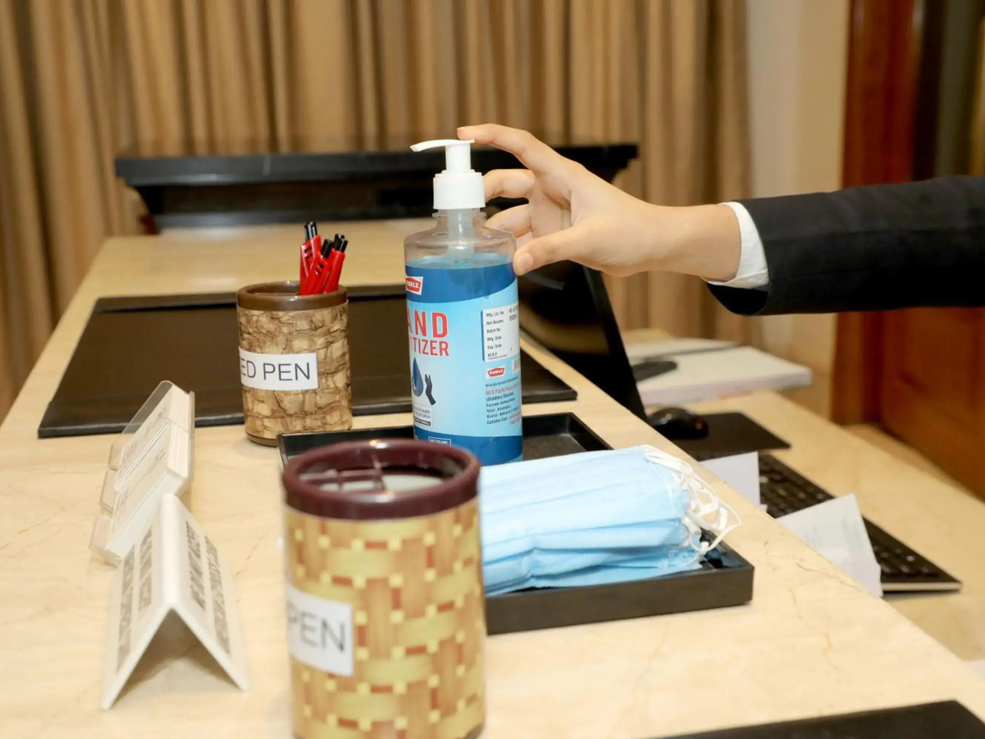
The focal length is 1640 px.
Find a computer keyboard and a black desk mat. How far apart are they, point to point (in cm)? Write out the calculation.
Computer keyboard: pixel (883, 544), depth ≈ 133.0 cm
Black desk mat: pixel (211, 361), depth ≈ 146.7 cm
Gap across the image ≈ 58.8 cm
Depth gap = 146.7 − 133.0 = 13.7 cm
Total distance = √(gap across the image² + depth gap²) = √(58.8² + 13.7²) = 60.4 cm
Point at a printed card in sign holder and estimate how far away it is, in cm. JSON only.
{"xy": [168, 590], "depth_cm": 91.0}
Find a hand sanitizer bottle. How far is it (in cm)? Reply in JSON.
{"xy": [464, 319], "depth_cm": 110.5}
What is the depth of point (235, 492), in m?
1.16
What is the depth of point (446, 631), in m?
0.85
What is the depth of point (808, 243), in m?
1.24
